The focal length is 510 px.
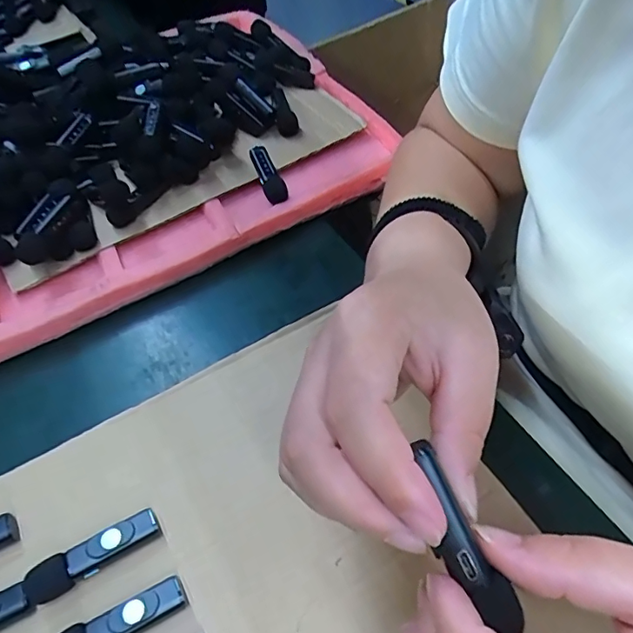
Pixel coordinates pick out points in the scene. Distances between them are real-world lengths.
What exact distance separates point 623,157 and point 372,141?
0.312 m

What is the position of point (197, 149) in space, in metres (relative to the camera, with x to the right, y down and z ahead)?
(-0.106, -0.149, 0.453)

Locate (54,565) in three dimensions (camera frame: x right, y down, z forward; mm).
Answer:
(-131, 124, 253)

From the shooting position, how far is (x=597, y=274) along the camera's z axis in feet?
0.748

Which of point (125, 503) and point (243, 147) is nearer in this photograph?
point (125, 503)

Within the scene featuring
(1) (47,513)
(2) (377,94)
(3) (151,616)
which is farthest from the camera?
(2) (377,94)

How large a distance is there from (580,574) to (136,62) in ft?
1.696

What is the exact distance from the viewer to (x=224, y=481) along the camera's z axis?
0.287 m

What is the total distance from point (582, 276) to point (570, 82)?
0.086 m

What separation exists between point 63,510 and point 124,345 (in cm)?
12.8

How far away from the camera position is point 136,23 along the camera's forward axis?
0.596 meters

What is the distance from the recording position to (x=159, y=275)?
39.9cm

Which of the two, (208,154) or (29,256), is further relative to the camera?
(208,154)

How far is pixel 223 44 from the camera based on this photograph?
520 mm

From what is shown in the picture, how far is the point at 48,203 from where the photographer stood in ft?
1.300

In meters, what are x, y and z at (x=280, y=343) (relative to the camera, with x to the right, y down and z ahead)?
(-0.024, 0.018, 0.343)

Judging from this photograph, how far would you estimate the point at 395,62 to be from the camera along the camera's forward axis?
32.21 inches

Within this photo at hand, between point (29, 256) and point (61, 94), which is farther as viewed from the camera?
point (61, 94)

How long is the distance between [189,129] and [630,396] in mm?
393

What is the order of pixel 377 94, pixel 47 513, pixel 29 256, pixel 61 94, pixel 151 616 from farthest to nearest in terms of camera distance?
pixel 377 94
pixel 61 94
pixel 29 256
pixel 47 513
pixel 151 616

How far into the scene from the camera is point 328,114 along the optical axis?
501 mm

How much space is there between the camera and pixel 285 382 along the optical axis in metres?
0.325

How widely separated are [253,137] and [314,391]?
0.369m
